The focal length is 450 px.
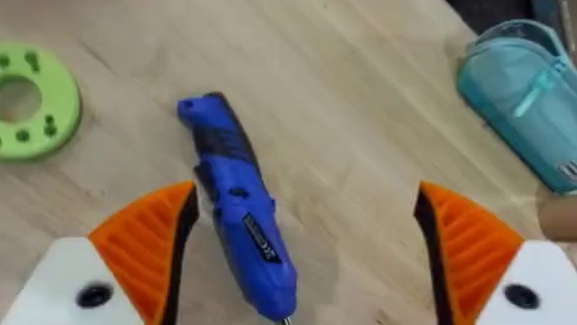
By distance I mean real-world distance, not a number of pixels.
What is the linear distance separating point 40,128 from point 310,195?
0.808 feet

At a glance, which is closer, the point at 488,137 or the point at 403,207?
the point at 403,207

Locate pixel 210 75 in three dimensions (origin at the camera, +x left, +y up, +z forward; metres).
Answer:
(0.074, 0.083, 0.433)

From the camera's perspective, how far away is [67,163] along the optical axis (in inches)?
15.05

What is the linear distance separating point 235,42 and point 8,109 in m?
0.203

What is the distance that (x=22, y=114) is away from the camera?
371 mm

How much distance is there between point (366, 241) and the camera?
47.7cm

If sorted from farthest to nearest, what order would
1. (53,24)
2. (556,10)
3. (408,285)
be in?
(556,10)
(408,285)
(53,24)

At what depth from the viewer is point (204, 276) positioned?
0.413 meters

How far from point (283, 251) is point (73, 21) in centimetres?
26.9

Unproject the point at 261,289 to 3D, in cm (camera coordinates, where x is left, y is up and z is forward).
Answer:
(2.3, -11.0, 39.0)

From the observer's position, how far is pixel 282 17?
466 millimetres

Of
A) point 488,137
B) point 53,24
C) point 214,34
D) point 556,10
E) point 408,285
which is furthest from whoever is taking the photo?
point 556,10

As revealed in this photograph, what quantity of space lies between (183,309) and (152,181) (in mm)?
117

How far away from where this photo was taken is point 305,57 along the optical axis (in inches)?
18.59

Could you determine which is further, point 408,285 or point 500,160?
point 500,160

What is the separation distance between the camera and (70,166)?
0.383m

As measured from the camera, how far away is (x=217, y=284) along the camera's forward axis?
1.365 feet

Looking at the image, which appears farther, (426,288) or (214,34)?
(426,288)

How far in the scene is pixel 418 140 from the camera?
1.686 feet

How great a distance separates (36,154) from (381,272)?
34.2cm

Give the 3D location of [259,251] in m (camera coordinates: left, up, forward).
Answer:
(0.024, -0.076, 0.389)

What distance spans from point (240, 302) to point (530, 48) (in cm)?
39.5
